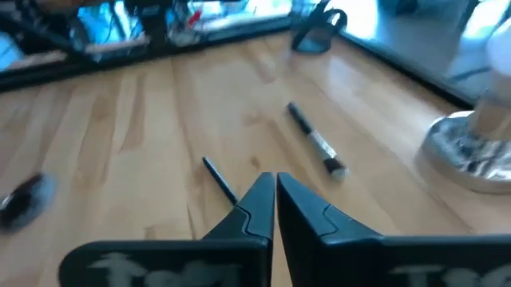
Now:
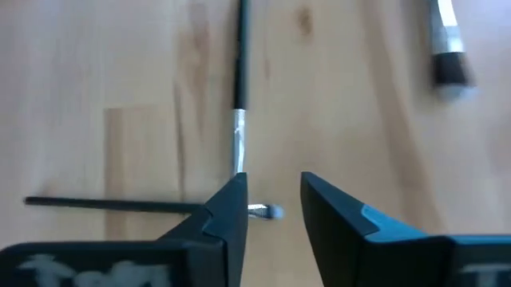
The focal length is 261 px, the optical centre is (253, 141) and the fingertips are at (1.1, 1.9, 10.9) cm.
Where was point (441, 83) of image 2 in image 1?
[332, 170]
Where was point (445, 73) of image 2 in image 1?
[331, 165]
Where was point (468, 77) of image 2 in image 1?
[343, 165]
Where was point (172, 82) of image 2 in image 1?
[185, 205]
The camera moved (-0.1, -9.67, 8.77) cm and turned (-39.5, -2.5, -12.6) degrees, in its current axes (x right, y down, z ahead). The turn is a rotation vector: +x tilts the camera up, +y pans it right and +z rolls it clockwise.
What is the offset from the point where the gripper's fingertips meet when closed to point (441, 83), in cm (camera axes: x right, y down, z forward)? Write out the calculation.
Match in image 1: (332, 170)
Lens distortion: small
Without the rotation = (332, 170) rotated by (39.5, 2.5, 12.6) degrees = (372, -5)
Disparity in y = -5 − 83 = -88 px
Pixels from centre = -5 − 141 = -146 px
Depth = (focal length × move down − pixels from centre × move ahead) / disparity = (261 × (-9.67) − (-146) × 8.77) / (-88) = (-2523.87 − (-1280.42)) / (-88) = -1243.45 / (-88) = 14.1 cm
Right of the camera ≈ 10.3 cm
Down from the camera ≈ -3.2 cm
From the fingertips = (right, down, depth) − fingertips = (10.3, -3.2, 14.1) − (1.1, 1.9, 10.9) = (9.2, -5.1, 3.2) cm
Between the fingers? no
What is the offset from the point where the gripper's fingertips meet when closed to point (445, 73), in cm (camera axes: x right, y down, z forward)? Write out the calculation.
Match in image 1: (331, 165)
Lens distortion: small
Without the rotation = (331, 165) rotated by (39.5, 2.5, 12.6) degrees = (373, -12)
Disparity in y = -12 − 73 = -85 px
Pixels from centre = -12 − 141 = -153 px
Depth = (focal length × move down − pixels from centre × move ahead) / disparity = (261 × (-9.67) − (-153) × 8.77) / (-85) = (-2523.87 − (-1341.81)) / (-85) = -1182.06 / (-85) = 13.9 cm
Right of the camera ≈ 10.4 cm
Down from the camera ≈ -3.7 cm
From the fingertips = (right, down, depth) − fingertips = (10.4, -3.7, 13.9) − (1.1, 1.9, 10.9) = (9.3, -5.6, 3.0) cm
Between the fingers? no
